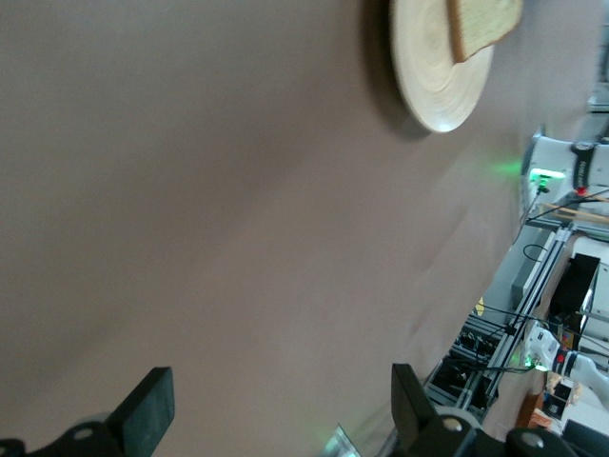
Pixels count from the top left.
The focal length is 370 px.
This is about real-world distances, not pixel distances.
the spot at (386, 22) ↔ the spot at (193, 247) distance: 39 centimeters
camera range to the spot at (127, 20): 28 centimeters
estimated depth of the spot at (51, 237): 27 centimeters
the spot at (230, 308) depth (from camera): 41 centimeters
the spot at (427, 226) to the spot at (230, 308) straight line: 43 centimeters
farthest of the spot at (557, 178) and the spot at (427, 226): the spot at (557, 178)
